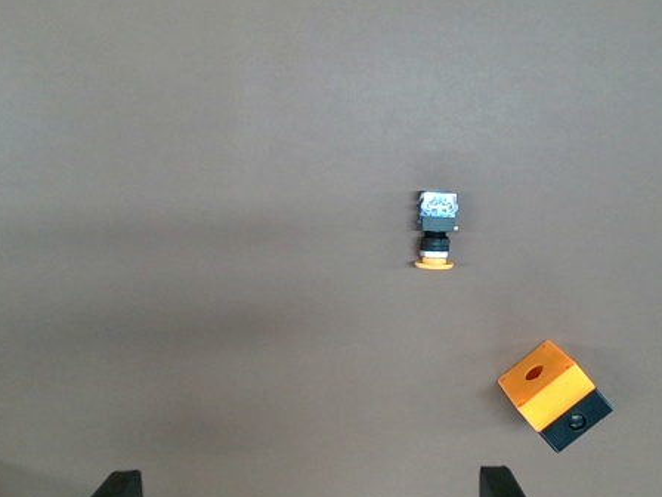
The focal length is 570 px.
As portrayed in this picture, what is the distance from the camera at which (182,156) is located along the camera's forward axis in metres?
0.571

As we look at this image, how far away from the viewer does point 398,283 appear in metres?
0.590

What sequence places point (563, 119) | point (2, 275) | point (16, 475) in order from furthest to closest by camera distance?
point (16, 475), point (2, 275), point (563, 119)

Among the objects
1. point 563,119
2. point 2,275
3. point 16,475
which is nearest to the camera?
point 563,119

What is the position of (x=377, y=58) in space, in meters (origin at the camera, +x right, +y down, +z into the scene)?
(0.045, -0.181, 0.552)

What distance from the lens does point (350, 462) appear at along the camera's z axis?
626 mm

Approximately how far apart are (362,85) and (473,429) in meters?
0.383

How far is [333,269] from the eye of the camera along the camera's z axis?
23.17 inches

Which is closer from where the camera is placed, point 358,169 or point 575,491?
point 358,169

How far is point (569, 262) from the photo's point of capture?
1.914 feet

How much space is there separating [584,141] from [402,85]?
18.9 cm

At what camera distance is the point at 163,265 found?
0.590 metres

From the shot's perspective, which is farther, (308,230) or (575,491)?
(575,491)

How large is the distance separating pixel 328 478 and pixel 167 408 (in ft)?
0.635

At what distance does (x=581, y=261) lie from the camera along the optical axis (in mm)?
583

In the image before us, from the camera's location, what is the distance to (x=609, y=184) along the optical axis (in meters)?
0.569

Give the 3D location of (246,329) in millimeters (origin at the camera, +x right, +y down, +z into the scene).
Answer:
(-89, 85, 601)

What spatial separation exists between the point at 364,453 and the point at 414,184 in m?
0.299

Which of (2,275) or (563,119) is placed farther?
(2,275)

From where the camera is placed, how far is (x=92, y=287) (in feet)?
1.953

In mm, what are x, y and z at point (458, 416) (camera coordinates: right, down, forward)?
(140, 184, 615)

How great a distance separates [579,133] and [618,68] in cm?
7.0

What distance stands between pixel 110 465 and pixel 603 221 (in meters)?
0.591
